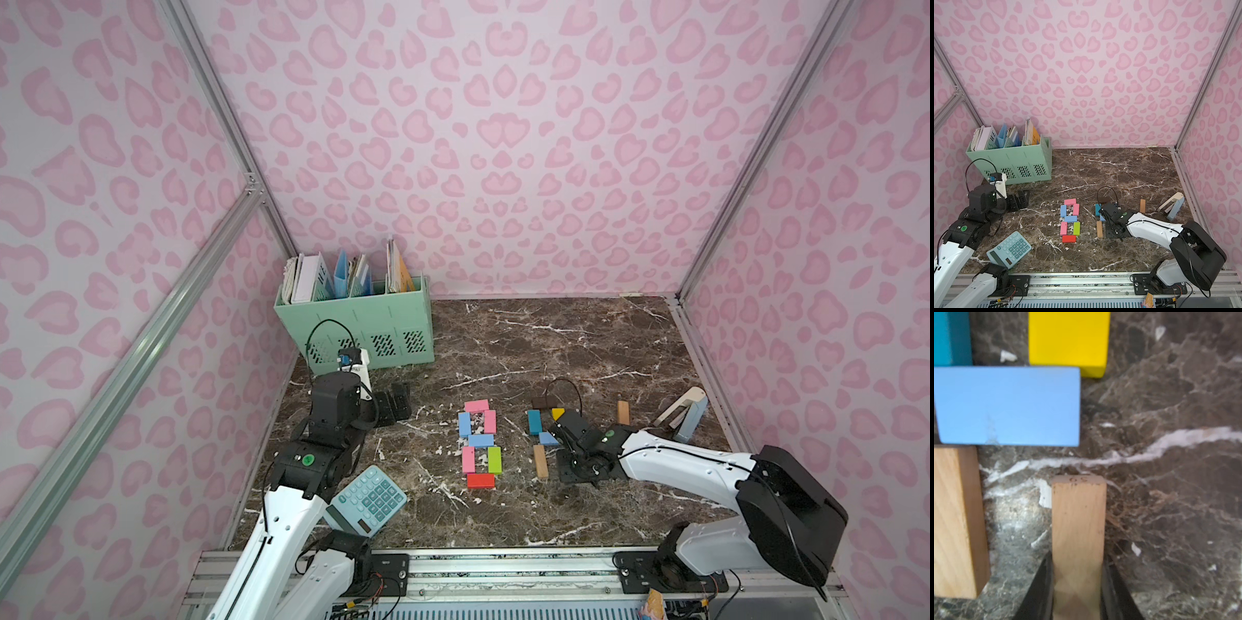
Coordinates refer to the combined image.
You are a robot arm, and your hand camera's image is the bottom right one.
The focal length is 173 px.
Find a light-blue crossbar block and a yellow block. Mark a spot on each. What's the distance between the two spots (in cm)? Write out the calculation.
Light-blue crossbar block: pixel (1008, 405), depth ≈ 7.1 cm
Yellow block: pixel (1069, 338), depth ≈ 6.4 cm
Offset across the image ≈ 3.3 cm
Depth offset = 7.1 − 6.4 = 0.7 cm
Total distance = √(offset across the image² + depth offset²) = √(3.3² + 0.7²) = 3.4 cm
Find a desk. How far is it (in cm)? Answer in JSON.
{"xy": [1205, 499], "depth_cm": 8.9}
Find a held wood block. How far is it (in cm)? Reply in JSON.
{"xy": [1078, 514], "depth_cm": 7.8}
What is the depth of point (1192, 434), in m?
0.08
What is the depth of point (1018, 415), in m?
0.07
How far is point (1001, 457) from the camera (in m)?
0.09
